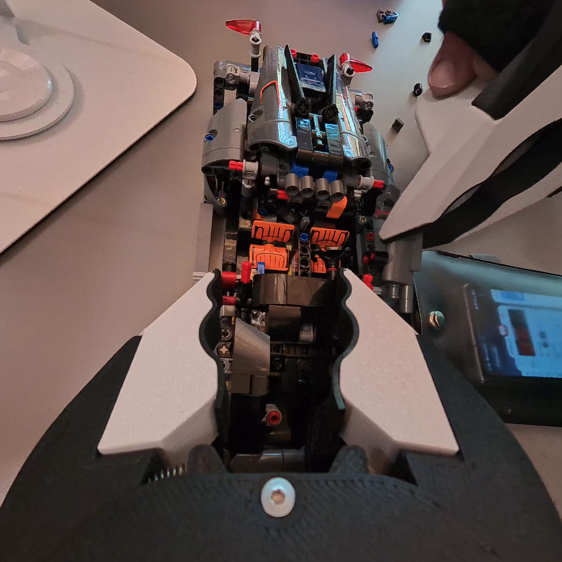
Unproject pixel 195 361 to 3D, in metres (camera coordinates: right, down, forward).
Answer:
(-0.025, 0.023, 0.080)

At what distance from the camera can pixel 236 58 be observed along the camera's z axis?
262mm

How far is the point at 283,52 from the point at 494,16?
11.6 cm

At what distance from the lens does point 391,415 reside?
2.55 inches

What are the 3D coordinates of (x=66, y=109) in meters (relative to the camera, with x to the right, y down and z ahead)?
(-0.143, -0.113, 0.197)

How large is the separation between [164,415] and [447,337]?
0.557ft

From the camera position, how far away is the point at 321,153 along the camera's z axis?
14.7cm

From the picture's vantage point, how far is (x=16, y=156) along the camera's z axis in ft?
0.597

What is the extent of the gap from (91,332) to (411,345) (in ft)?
0.523

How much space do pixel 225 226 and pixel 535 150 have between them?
0.524ft

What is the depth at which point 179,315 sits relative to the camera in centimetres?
9.9

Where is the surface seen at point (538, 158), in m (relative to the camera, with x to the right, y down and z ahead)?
(0.117, -0.055, 0.134)

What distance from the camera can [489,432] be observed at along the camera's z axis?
61 millimetres

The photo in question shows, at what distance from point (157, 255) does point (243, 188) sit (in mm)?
69

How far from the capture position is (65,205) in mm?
179

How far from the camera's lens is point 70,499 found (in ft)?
0.162

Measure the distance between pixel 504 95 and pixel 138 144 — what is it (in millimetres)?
209

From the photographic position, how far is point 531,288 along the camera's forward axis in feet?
0.680

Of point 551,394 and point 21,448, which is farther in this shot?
point 551,394
